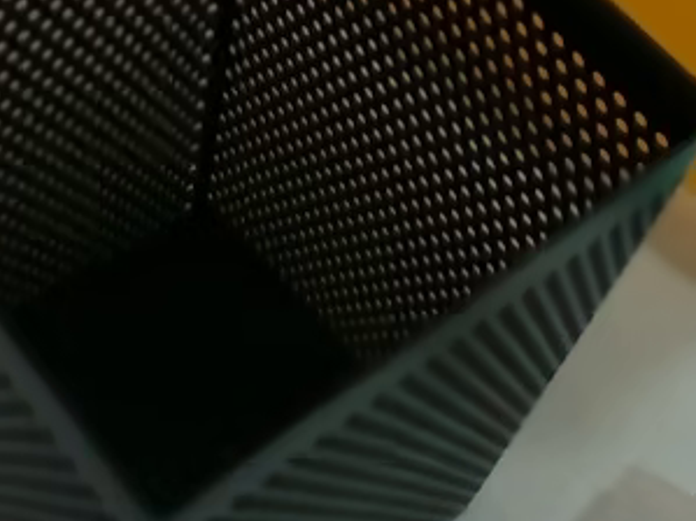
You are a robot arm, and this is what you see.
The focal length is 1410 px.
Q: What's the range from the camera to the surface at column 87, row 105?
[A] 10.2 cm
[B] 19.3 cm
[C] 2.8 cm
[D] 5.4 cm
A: [B] 19.3 cm
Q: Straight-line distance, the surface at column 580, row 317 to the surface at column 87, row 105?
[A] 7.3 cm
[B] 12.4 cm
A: [A] 7.3 cm
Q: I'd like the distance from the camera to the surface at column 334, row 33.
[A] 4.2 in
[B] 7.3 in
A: [B] 7.3 in
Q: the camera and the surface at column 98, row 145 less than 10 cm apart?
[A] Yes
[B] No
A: [B] No
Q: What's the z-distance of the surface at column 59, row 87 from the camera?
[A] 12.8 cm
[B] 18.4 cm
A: [B] 18.4 cm
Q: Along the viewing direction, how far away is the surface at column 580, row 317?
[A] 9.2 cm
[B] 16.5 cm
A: [B] 16.5 cm
